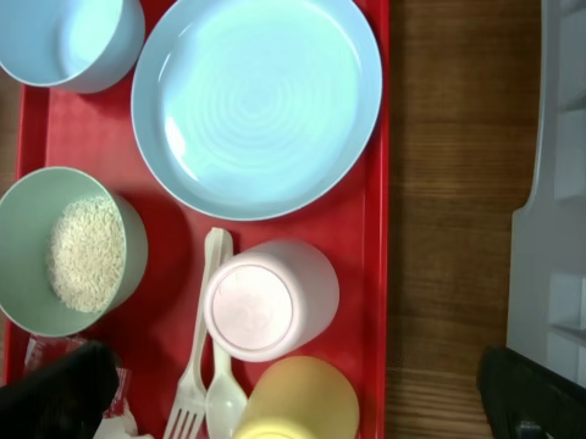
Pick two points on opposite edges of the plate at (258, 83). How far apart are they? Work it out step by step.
Real size: about 18.2 cm
Opposite edges: (132, 110), (377, 110)
Size in pixels = 377 - 132 = 245 px
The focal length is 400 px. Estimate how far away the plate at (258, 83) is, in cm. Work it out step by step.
Distance = focal length * real size / size in pixels = 400 * 18.2 / 245 = 29.7 cm
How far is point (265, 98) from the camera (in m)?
0.297
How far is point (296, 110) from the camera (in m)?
0.292
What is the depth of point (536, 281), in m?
0.222
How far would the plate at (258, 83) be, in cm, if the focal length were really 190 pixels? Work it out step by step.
Distance = focal length * real size / size in pixels = 190 * 18.2 / 245 = 14.1 cm
